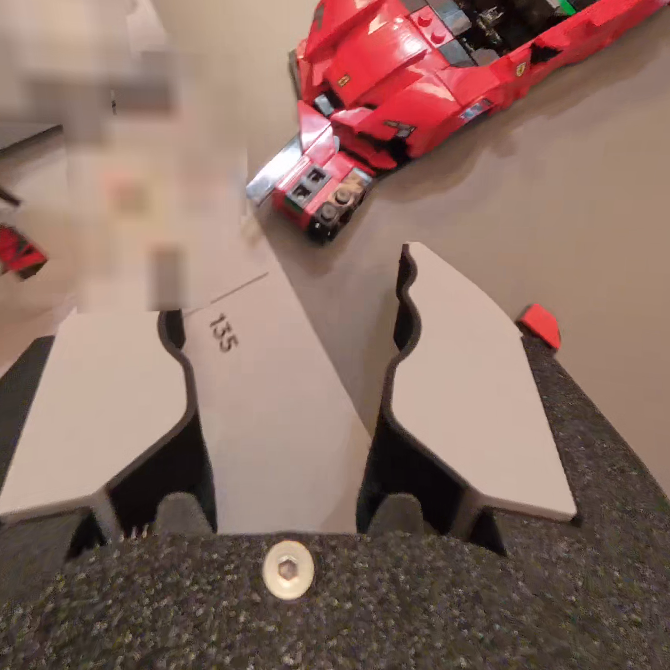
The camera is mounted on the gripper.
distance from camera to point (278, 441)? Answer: 15.2 centimeters
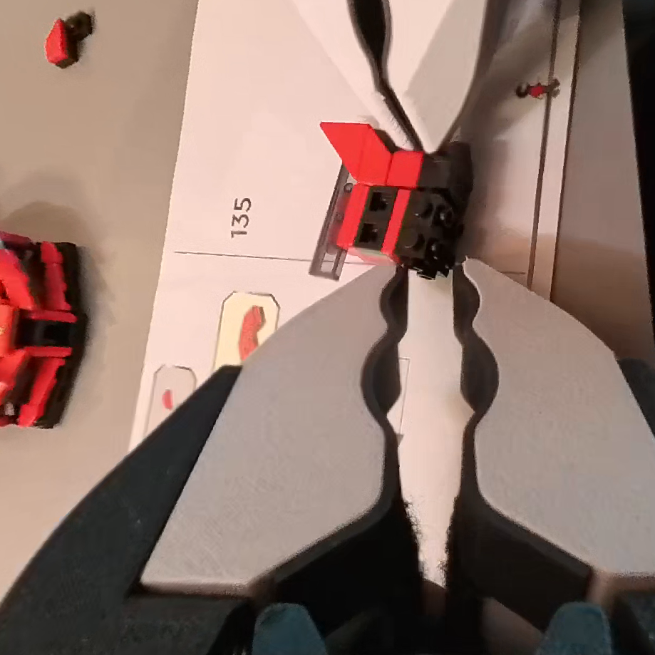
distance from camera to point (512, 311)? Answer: 10.3 centimeters
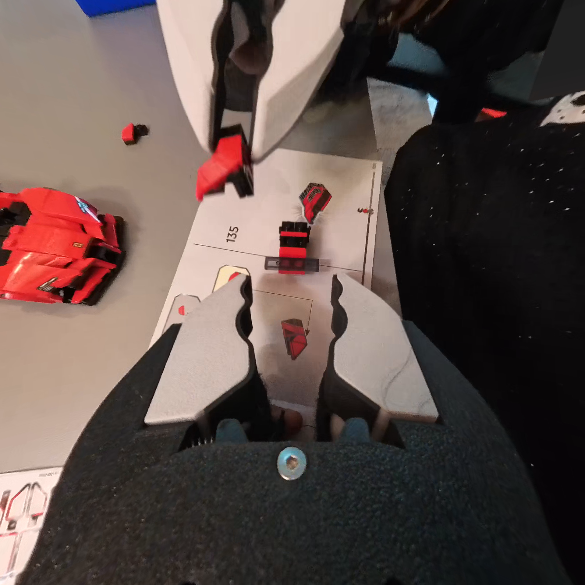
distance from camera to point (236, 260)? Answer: 16.5 centimeters
